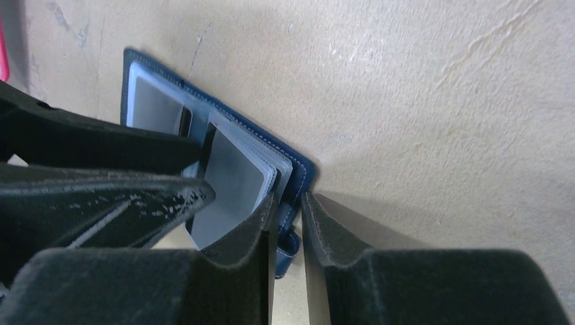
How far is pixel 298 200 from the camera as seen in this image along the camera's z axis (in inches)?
5.89

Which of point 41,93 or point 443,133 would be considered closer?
point 443,133

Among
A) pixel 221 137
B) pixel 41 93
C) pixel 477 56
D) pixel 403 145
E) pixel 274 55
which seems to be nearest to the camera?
pixel 477 56

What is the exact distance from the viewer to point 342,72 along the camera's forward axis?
126 mm

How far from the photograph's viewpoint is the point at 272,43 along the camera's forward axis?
5.58 inches

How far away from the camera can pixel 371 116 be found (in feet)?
0.407

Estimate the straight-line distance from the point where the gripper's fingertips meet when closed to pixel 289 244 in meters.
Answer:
0.027

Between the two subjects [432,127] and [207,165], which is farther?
[207,165]

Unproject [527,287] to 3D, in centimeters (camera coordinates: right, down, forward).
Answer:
(2.5, 1.3, 3.1)

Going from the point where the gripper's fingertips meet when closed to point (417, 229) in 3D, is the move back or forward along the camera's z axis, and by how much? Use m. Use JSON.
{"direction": "back", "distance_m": 0.025}

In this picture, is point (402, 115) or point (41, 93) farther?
point (41, 93)

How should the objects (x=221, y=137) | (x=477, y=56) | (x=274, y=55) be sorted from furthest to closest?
(x=221, y=137) > (x=274, y=55) > (x=477, y=56)

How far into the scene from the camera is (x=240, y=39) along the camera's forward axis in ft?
0.498

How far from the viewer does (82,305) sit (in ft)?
0.099

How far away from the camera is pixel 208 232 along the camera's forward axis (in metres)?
0.186

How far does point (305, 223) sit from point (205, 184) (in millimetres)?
52

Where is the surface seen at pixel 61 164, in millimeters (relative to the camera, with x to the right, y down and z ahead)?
(-121, -1, 152)

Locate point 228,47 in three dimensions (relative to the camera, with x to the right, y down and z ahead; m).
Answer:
(-0.034, -0.065, 0.157)

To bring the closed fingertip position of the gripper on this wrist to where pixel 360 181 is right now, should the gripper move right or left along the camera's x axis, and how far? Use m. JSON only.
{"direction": "right", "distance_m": 0.032}

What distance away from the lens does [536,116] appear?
9.4 cm

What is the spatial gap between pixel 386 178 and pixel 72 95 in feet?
0.980

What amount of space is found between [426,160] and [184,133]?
0.140 m

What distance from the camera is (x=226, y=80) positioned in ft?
0.538

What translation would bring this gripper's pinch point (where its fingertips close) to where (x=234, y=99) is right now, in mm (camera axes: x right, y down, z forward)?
(-31, -53, 14)

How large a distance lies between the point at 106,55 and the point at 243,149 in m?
0.160

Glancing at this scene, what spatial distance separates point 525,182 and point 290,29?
112mm
